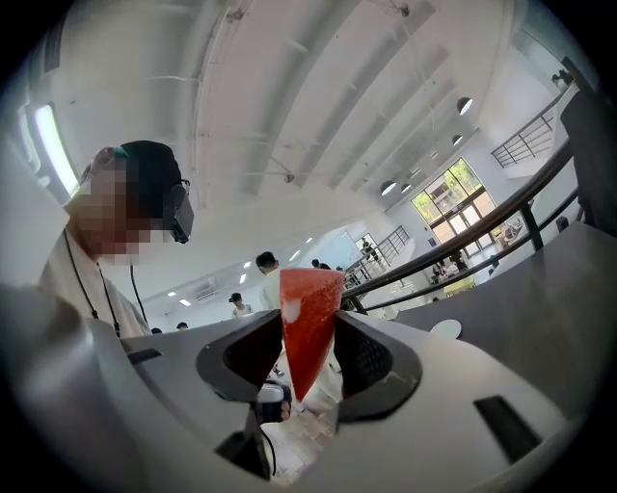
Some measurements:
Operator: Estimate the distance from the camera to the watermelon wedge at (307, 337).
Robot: approximately 86 mm
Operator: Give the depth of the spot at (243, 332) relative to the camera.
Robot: approximately 63 mm
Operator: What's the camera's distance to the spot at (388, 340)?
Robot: approximately 60 mm
